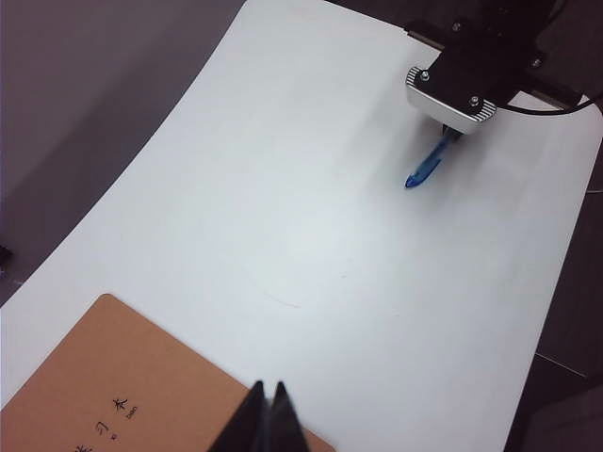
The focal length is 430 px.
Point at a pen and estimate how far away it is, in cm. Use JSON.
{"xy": [424, 168], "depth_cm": 43.9}
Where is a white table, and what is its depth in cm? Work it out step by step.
Location: (330, 264)
Edges: (117, 182), (544, 317)
Span in the image = sqrt((544 - 117)^2 + (317 - 182)^2) = 448 px
Real span ≈ 44.0 cm
Distance from the camera = focal length * real span / span in the image = 430 * 44.0 / 448 = 42.2 cm
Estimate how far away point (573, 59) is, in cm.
139.3
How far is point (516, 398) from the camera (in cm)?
35.6
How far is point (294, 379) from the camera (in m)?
0.37
